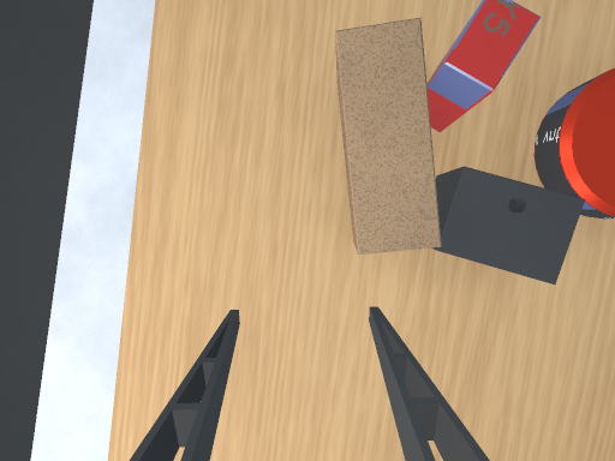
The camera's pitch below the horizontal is 84°.
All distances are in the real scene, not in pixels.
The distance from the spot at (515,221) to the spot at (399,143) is 0.07 m.
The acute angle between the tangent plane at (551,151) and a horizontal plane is 90°.
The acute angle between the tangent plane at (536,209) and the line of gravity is 90°.
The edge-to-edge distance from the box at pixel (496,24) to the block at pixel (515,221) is 0.03 m.
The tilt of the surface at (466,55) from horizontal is 0°.
